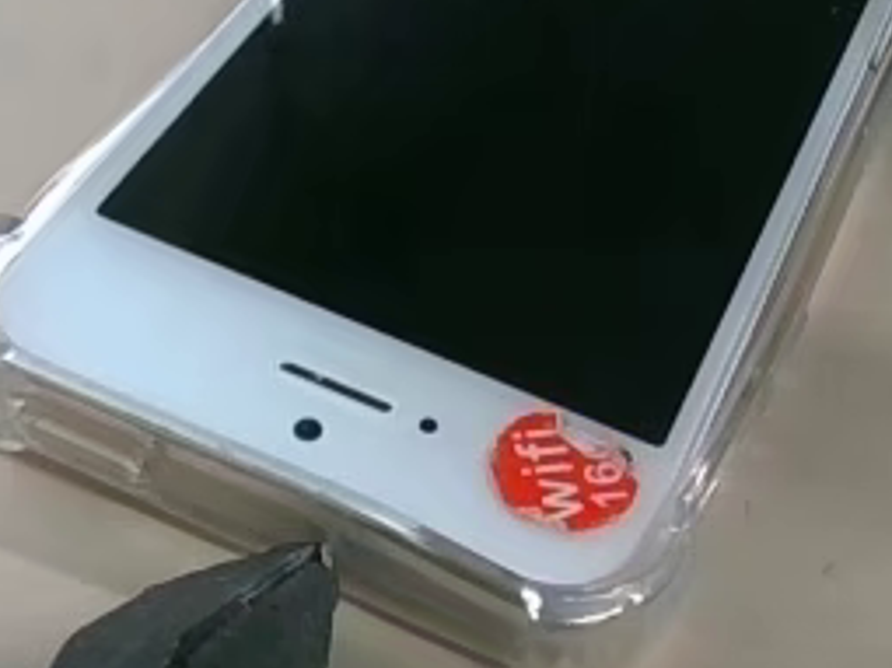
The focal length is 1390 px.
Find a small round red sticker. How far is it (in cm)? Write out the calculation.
Position in the image: (557, 477)
Edge pixels: (496, 441), (625, 512)
Span in the image = √((625 - 496)² + (512 - 441)²) = 147 px
True span ≈ 1.2 cm
Depth = focal length · true span / span in the image = 1390 · 1.2 / 147 = 11.3 cm
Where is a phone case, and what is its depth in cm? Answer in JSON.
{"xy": [557, 634], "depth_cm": 10.3}
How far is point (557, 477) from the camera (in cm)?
10.6
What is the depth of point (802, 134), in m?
0.13
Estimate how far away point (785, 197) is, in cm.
12.6
